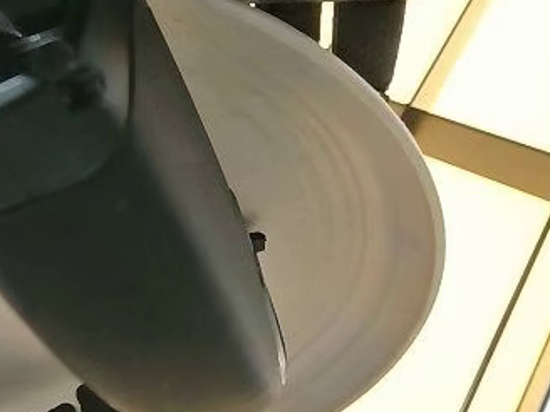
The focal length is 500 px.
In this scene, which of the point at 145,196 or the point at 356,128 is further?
the point at 356,128

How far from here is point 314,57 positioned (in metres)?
0.09

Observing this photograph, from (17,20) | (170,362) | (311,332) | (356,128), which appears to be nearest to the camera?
(17,20)

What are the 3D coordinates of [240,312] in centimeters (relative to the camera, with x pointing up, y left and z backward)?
(-1.5, 0.5, -7.3)

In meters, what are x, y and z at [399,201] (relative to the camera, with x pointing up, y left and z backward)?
(0.001, -0.031, -0.127)

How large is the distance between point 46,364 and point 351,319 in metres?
0.11

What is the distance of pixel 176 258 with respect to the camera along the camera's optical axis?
6.3 cm

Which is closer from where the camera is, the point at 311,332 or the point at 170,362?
the point at 170,362

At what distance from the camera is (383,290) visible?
15.1cm

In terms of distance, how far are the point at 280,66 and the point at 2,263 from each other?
0.06 meters

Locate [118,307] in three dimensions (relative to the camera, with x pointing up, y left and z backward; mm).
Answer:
(-13, 20, -64)

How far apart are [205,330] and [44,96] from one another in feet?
0.12

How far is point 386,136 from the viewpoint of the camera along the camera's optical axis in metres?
0.11

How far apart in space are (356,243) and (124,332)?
0.291ft

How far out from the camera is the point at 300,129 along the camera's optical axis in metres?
0.12

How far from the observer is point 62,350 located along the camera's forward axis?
0.07 meters

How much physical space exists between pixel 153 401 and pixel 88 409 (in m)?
0.10

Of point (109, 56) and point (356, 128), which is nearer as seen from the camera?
point (109, 56)

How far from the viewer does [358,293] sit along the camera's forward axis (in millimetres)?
155

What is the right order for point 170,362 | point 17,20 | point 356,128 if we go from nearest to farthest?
point 17,20 < point 170,362 < point 356,128

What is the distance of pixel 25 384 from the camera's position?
0.17 m

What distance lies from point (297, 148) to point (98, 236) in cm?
7.2

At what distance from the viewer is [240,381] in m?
0.08
